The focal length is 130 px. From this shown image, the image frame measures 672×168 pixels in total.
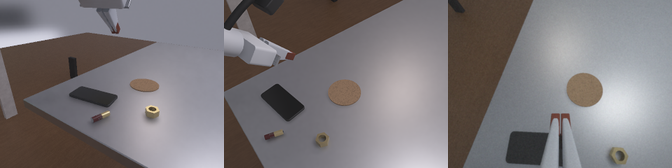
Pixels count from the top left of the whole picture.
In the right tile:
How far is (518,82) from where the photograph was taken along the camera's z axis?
37.5 centimetres

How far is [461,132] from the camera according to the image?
1.075 metres

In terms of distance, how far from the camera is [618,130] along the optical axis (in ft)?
1.044

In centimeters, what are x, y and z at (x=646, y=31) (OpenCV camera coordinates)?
(30.2, -18.2, 44.4)

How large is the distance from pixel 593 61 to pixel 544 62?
156 millimetres

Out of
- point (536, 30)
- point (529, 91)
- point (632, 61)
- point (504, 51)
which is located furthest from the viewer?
point (504, 51)

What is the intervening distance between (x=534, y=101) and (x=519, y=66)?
0.126 metres

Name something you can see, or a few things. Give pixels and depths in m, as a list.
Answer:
- nut [623,155]: 0.288 m
- coaster [584,90]: 0.358 m
- phone [528,148]: 0.298 m

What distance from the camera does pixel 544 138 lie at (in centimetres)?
30.6

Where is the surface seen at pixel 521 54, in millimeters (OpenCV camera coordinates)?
(-128, -95, 414)

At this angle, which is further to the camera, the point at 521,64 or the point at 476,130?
the point at 476,130

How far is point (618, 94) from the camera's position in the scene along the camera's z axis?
0.355 m

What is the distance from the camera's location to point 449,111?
1.148 meters

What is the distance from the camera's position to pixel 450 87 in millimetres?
1241

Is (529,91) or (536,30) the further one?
(536,30)

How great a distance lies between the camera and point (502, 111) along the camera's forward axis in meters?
0.341

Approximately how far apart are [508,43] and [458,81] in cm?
63.0

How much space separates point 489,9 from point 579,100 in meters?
1.953
